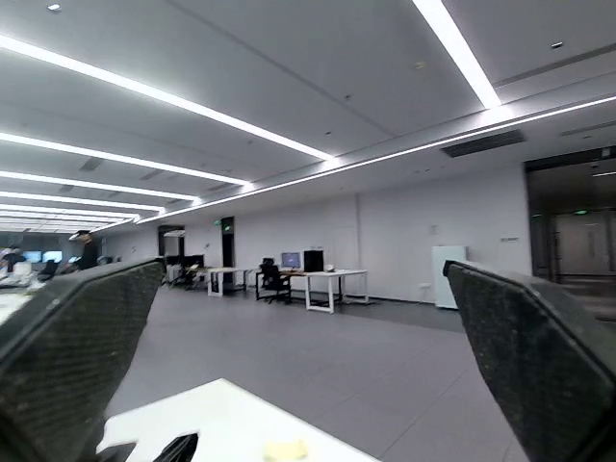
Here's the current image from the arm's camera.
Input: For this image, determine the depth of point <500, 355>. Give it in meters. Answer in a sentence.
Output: The distance from the camera to point <500, 355> is 0.068 metres.
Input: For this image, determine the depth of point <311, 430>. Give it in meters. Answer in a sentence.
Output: The distance from the camera to point <311, 430> is 0.601 metres.
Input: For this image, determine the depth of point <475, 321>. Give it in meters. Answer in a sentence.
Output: The distance from the camera to point <475, 321> is 0.077 metres.
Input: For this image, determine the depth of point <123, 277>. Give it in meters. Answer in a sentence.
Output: The distance from the camera to point <123, 277> is 0.074 metres.
